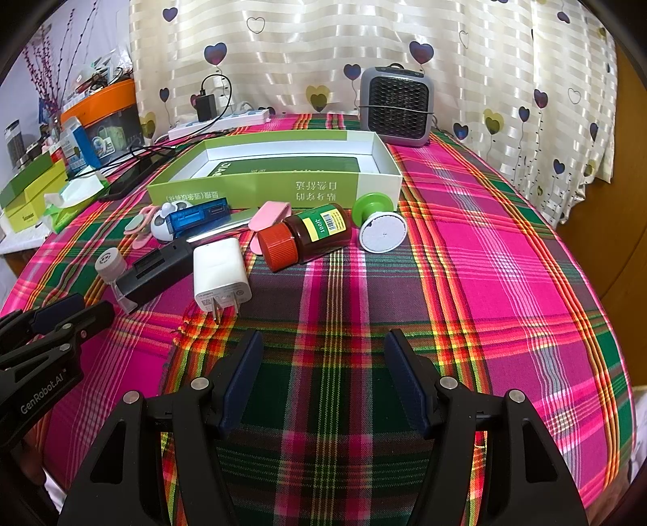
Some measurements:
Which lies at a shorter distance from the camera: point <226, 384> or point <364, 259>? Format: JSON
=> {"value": "point <226, 384>"}
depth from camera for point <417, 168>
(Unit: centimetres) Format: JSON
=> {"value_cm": 28.0}
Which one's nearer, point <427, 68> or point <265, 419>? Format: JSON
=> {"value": "point <265, 419>"}
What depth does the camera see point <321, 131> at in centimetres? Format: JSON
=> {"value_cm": 28.6}
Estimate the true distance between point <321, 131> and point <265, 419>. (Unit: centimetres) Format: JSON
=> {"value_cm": 31.3}
